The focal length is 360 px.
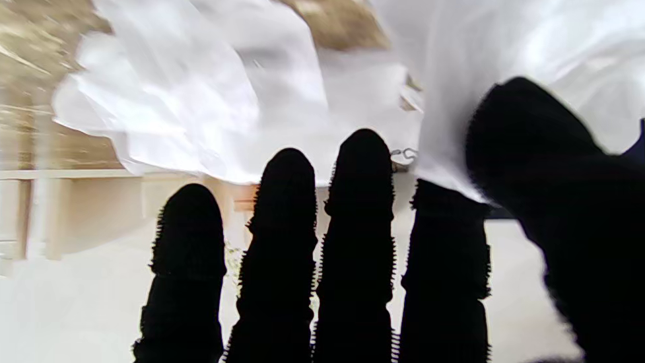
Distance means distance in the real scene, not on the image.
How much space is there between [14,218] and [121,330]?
29.2 centimetres

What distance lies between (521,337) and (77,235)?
0.81 meters

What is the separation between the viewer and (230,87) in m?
0.14

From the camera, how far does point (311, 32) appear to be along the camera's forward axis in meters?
0.14

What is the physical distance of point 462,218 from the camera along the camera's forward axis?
0.309 feet

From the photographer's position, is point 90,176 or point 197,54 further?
point 90,176

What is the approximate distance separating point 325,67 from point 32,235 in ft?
2.50

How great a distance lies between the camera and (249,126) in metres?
0.16

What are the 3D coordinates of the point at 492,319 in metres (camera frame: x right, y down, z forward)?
(0.302, 0.245, 0.609)

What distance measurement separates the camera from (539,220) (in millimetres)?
67

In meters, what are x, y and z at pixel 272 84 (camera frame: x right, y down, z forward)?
(-0.021, -0.041, 0.157)

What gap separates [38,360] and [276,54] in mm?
788

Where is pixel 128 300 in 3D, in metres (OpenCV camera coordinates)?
(-0.340, 0.210, 0.645)

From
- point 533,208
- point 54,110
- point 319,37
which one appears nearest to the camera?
point 533,208

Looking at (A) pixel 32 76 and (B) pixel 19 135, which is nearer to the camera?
(A) pixel 32 76

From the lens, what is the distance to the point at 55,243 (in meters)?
0.68

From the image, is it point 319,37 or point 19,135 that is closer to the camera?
point 319,37

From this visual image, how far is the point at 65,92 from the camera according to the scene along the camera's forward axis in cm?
18.4

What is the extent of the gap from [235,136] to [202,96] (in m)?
0.03

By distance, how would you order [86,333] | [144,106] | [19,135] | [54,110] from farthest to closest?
[86,333], [19,135], [54,110], [144,106]

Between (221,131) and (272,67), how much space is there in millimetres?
36

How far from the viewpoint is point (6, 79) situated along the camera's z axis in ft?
0.64

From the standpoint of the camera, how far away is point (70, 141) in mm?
358
